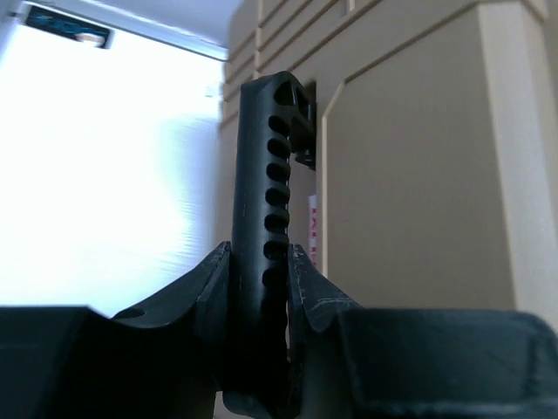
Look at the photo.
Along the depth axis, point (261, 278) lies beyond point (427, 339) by 89 mm.
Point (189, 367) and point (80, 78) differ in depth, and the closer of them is point (189, 367).
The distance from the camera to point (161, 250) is 436 mm.
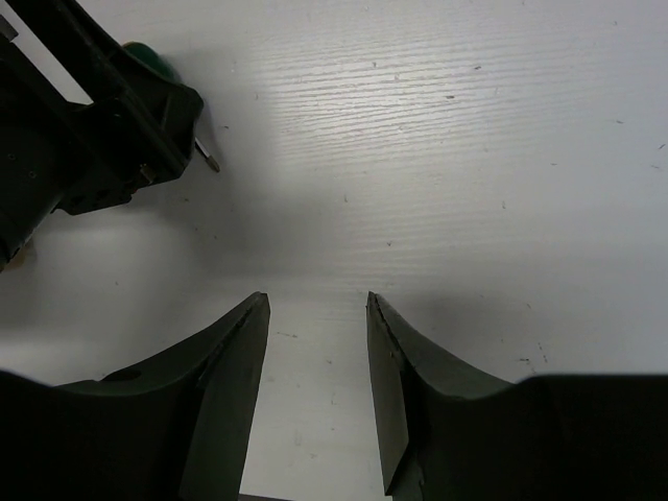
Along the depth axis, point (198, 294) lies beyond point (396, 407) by 233 mm.
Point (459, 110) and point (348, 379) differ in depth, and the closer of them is point (459, 110).
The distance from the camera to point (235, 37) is 273 mm.
